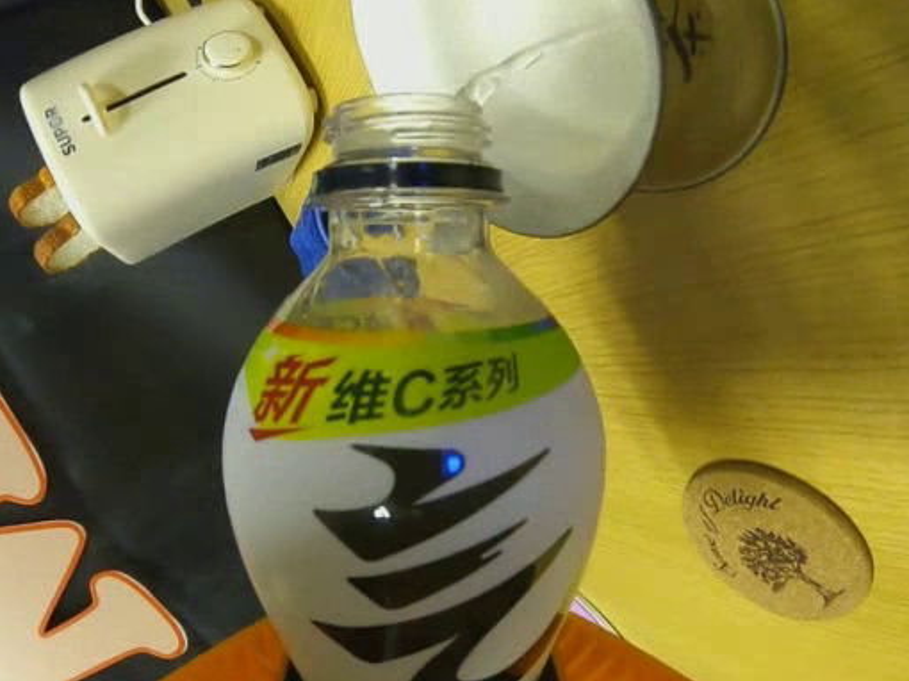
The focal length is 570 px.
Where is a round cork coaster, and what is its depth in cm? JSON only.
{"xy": [777, 539], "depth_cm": 22.7}
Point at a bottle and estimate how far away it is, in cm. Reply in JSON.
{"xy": [414, 450], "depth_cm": 6.4}
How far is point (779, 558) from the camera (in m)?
0.23
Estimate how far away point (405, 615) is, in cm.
6.7
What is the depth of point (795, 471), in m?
0.20
